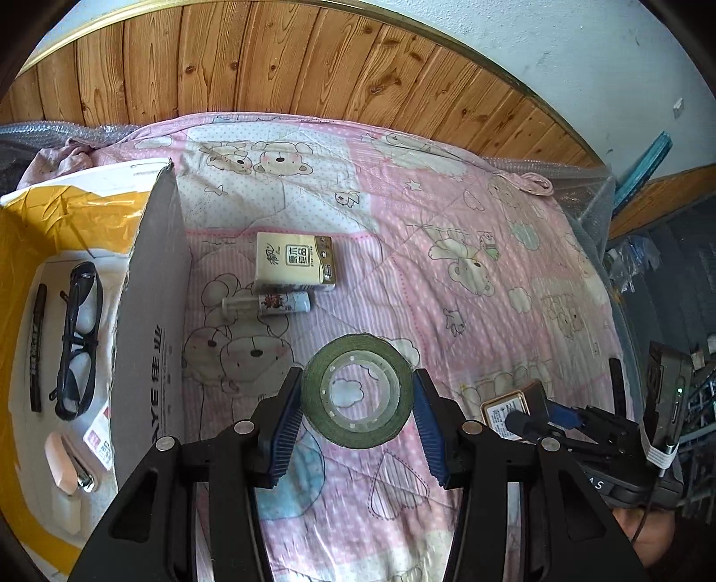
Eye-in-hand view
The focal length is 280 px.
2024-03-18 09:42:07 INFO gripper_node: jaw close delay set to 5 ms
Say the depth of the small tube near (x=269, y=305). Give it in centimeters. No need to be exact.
Roughly 24 cm.
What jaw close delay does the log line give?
5 ms
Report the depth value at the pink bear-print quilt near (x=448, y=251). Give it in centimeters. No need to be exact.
Roughly 35 cm.
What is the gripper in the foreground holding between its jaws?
It is holding a green roll of tape.
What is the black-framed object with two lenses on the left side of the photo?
It is a pair of glasses.
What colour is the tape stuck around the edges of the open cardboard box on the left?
The tape on the box is a yellow-orange colour.
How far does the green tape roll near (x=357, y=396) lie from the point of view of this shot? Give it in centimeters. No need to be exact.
Roughly 23 cm.
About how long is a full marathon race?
About 42.2 kilometres
